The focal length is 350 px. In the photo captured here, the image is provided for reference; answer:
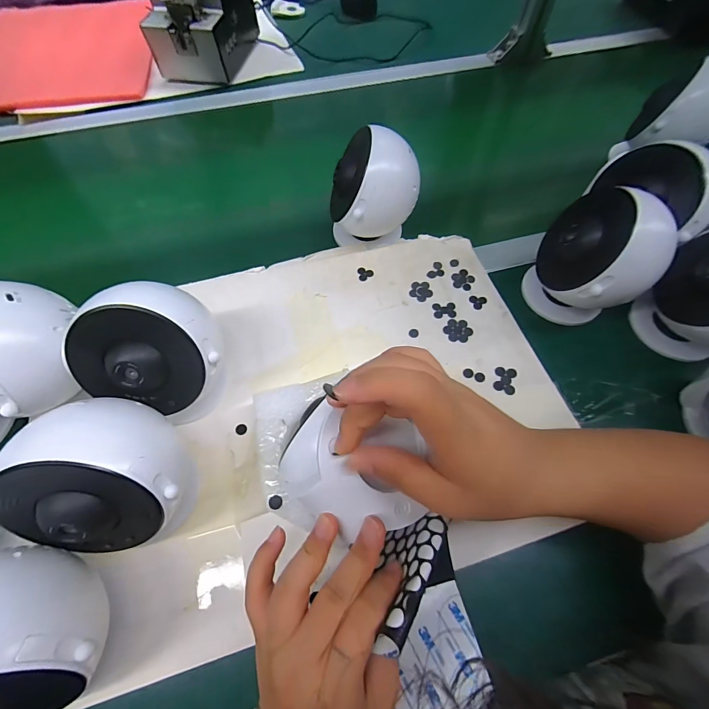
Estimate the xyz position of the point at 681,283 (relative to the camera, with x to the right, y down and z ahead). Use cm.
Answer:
(31.1, -6.8, 33.2)

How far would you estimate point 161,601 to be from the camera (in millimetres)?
264

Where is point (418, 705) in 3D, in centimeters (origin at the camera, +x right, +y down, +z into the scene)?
(4.2, 23.0, 22.9)

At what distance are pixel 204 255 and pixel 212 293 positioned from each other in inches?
39.61

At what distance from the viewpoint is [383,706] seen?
0.591 ft

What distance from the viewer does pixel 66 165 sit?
0.978 m

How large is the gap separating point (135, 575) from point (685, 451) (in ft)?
1.299

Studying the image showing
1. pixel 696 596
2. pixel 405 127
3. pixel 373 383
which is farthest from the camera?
pixel 405 127

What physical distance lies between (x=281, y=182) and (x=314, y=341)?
1005 mm

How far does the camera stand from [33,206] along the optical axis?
39.69 inches

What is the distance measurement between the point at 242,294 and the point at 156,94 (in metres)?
0.497

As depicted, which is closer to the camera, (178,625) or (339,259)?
(178,625)

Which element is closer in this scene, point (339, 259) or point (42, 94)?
point (339, 259)

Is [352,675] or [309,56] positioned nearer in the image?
[352,675]

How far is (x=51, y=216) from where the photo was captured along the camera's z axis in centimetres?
104.0

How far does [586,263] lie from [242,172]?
44.40 inches

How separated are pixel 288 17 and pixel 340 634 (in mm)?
1060

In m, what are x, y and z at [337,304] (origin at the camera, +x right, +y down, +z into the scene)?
(-0.019, -0.056, 0.392)

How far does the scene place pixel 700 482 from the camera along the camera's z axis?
0.703 feet

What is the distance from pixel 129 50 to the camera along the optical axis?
2.157ft

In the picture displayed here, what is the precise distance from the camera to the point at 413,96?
3.422 ft

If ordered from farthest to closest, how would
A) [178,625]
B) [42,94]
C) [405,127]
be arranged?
[405,127]
[42,94]
[178,625]

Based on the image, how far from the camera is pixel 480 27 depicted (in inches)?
26.20
